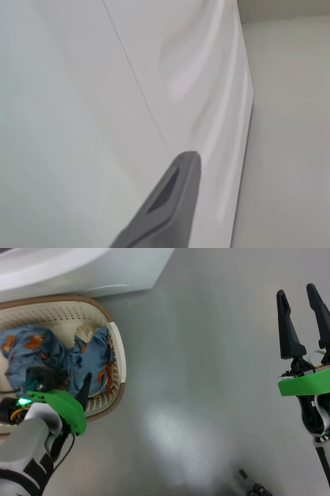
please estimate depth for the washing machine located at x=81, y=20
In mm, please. 224 millimetres
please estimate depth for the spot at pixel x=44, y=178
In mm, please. 290 millimetres
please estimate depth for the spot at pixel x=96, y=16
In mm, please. 236 millimetres
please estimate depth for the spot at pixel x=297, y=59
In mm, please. 805 millimetres
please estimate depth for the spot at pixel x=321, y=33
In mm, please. 865 millimetres
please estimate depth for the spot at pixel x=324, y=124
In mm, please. 625 millimetres
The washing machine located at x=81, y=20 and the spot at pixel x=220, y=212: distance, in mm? 308 millimetres
